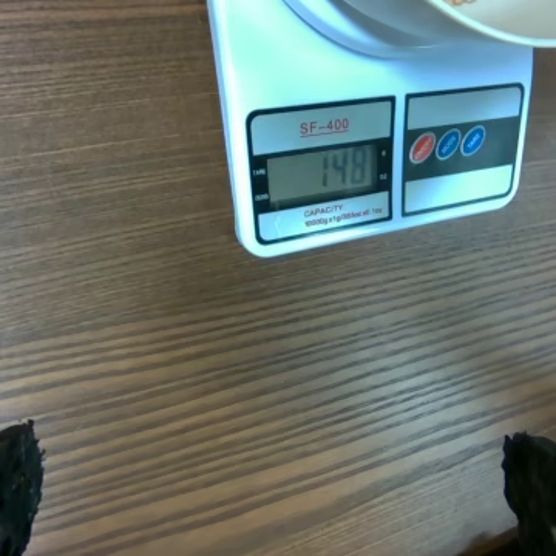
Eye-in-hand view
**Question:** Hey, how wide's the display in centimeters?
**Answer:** 1.9 cm

